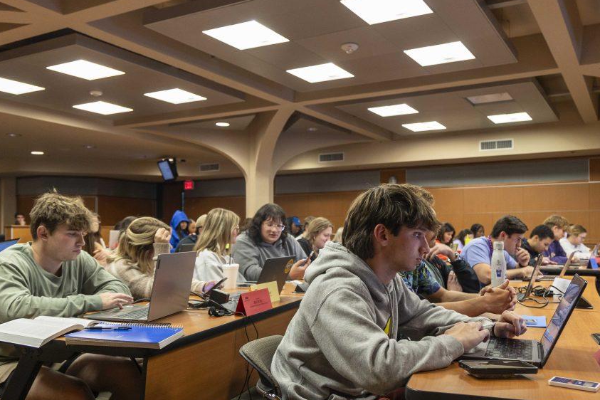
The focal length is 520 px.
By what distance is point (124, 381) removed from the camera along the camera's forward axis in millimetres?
2067

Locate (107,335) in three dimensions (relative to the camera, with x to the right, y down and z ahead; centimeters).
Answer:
(-64, 45, 174)

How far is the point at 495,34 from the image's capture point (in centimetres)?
489

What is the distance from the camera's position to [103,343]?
168 cm

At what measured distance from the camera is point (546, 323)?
208cm

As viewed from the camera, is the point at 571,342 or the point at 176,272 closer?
the point at 571,342

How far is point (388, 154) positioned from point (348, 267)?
9.09 meters

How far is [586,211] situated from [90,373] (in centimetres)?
935

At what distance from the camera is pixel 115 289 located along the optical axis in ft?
8.04

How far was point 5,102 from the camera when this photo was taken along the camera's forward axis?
294 inches

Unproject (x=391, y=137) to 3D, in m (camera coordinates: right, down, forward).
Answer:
(1.76, -1.21, 10.05)

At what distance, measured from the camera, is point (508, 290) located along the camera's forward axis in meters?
1.89

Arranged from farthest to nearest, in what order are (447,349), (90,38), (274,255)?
1. (90,38)
2. (274,255)
3. (447,349)

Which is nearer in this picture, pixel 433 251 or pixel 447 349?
pixel 447 349

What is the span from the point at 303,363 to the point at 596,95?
8.10 meters

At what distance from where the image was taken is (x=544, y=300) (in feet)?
9.04

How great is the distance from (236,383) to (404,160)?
819 centimetres

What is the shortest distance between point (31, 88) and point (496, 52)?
219 inches

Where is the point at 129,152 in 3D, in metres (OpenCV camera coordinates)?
(-3.59, -0.99, 11.21)

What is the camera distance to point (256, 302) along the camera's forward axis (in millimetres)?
2341

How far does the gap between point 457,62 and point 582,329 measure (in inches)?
168

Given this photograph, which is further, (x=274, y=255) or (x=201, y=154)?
(x=201, y=154)

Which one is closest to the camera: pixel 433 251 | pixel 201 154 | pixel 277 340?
pixel 277 340
